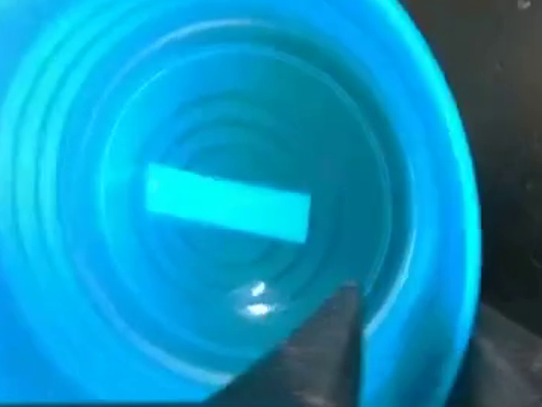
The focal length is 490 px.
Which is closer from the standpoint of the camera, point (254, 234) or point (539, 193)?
point (539, 193)

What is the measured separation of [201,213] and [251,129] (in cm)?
2.5

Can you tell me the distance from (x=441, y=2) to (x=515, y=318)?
7.6cm

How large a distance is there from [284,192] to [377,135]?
0.027 metres

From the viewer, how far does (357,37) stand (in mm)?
101

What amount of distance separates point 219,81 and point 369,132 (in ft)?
0.129

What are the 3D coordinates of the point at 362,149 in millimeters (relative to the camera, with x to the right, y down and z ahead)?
(21, -12, 112)

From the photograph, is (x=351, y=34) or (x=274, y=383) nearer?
(x=274, y=383)

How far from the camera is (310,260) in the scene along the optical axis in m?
0.121

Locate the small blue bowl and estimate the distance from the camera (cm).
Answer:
[166, 198], 13.3 cm

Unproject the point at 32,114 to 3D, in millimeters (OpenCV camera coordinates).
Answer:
(-56, -21, 129)

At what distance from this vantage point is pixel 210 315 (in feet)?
0.430

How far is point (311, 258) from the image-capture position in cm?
12.1

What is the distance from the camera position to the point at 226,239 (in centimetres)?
12.9

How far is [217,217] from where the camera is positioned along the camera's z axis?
0.129m

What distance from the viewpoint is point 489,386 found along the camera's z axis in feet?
0.207

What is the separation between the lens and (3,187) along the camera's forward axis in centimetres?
12.9

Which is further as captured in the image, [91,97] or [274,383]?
[91,97]
